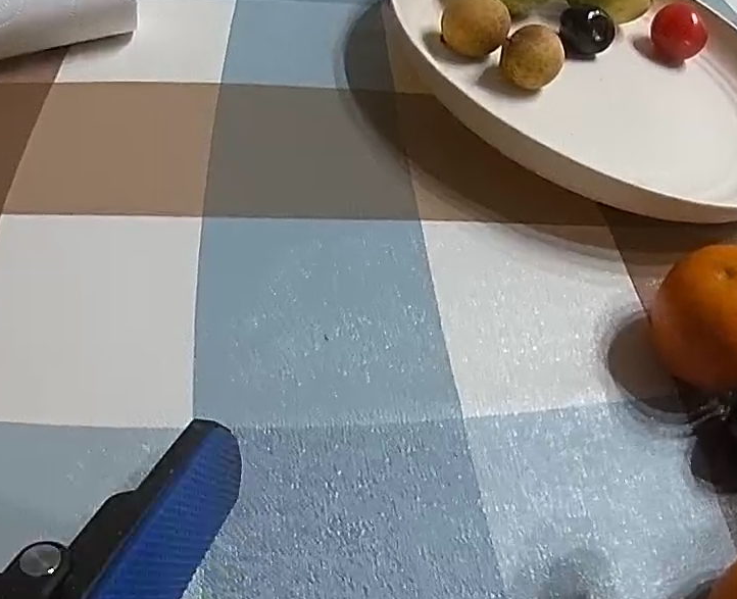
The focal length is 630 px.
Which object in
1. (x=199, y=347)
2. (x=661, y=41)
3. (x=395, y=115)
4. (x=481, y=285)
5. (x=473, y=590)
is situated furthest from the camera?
(x=661, y=41)

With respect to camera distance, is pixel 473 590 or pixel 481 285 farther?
pixel 481 285

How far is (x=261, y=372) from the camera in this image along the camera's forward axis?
6.03 inches

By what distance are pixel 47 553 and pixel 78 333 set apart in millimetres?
80

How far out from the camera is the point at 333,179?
19.5 cm

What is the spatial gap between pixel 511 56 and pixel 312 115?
0.078m

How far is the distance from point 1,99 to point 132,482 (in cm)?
15.0

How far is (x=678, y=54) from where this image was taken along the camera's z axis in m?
0.265

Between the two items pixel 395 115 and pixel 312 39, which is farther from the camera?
pixel 312 39

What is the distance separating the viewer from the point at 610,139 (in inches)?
8.86

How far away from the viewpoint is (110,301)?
0.158 metres

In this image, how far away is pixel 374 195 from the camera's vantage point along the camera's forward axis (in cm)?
19.3

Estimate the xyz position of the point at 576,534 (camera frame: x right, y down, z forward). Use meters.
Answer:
(0.047, 0.058, 0.138)

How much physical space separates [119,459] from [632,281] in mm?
158

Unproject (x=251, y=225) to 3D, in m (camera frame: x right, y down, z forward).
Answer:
(-0.034, -0.021, 0.179)

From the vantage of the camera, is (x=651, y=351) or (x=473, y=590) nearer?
(x=473, y=590)

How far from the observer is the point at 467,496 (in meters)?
0.142

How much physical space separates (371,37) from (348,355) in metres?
0.150

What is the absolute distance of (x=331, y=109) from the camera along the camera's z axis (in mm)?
214

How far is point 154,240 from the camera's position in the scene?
17.1 cm

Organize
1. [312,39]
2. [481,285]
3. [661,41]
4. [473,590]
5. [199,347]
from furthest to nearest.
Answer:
[661,41] > [312,39] > [481,285] > [199,347] > [473,590]

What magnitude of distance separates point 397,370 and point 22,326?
0.101 m

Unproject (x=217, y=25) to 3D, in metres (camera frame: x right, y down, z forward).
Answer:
(-0.066, -0.109, 0.236)
